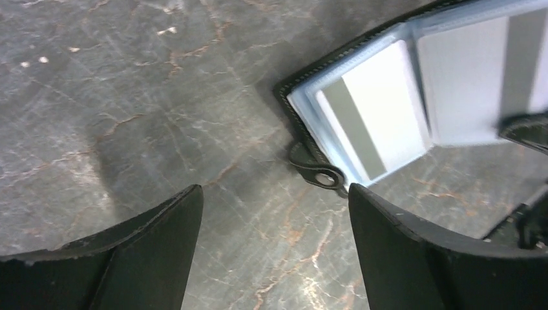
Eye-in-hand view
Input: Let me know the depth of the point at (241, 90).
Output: about 0.170 m
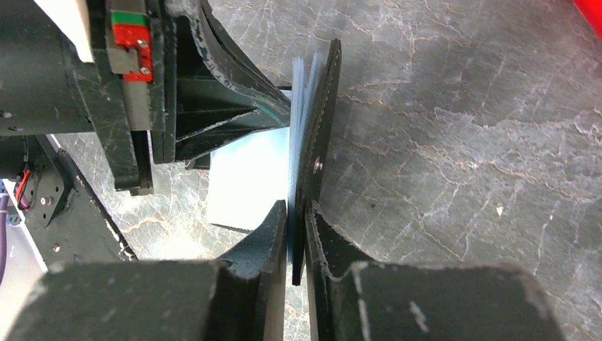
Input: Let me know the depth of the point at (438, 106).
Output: about 0.166 m
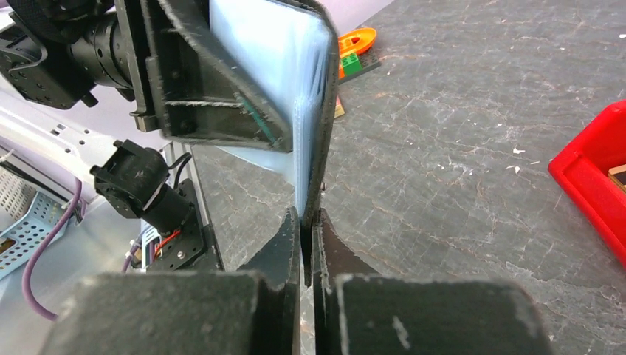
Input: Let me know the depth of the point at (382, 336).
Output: about 0.030 m
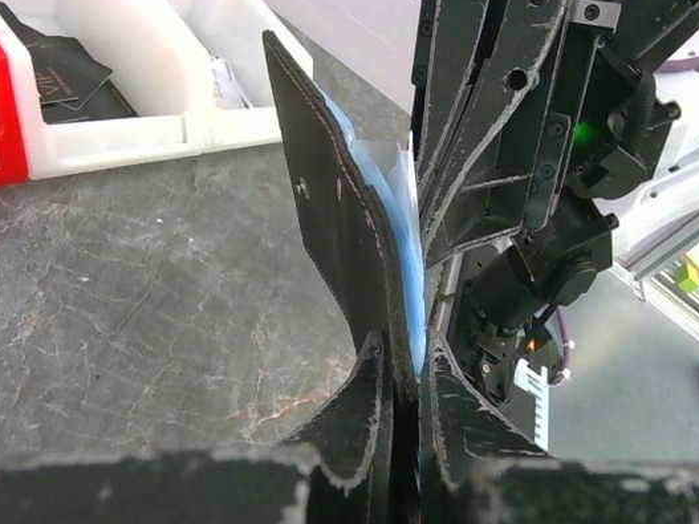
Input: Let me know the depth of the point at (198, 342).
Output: about 0.363 m
